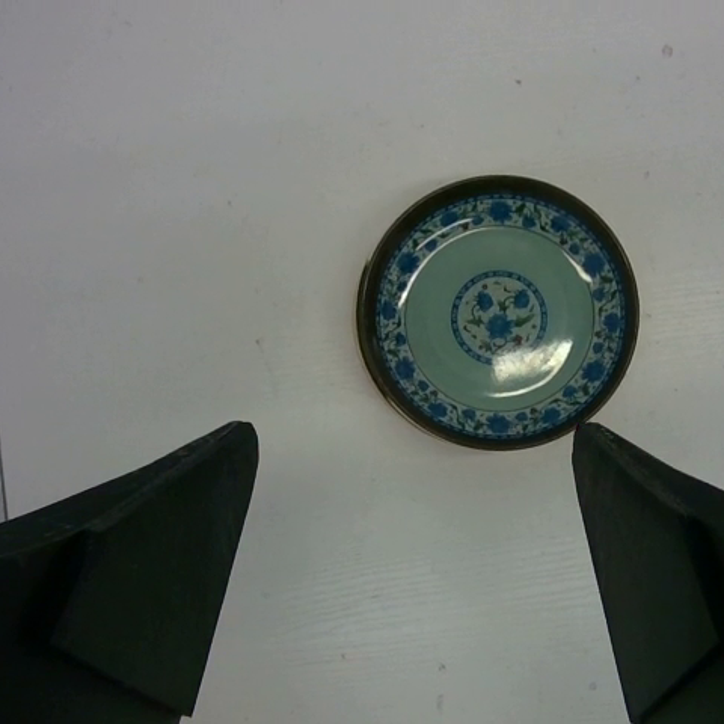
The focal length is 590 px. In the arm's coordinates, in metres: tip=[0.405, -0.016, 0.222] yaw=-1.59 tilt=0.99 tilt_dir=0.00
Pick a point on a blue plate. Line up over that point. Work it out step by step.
Blue plate: at (498, 312)
Going straight down, the gripper lands at: (436, 431)
Offset right in the image ≈ 0.035 m
Offset up in the image ≈ 0.065 m
Image right, in the arm's axes = (cos(yaw), sin(yaw)) = (cos(-1.59), sin(-1.59)) = (-0.019, -1.000)
Image up, in the arm's axes = (-sin(yaw), cos(yaw)) = (1.000, -0.019)
Move = offset right × image right + offset up × image up = 0.035 × (-0.019, -1.000) + 0.065 × (1.000, -0.019) = (0.064, -0.036) m
New position = tip + move = (0.405, -0.016) + (0.064, -0.036) = (0.469, -0.052) m
Length of the move = √(0.064² + (-0.036)²) = 0.073 m
Lined up already (within 0.02 m)? 0.073 ≥ 0.02, so no
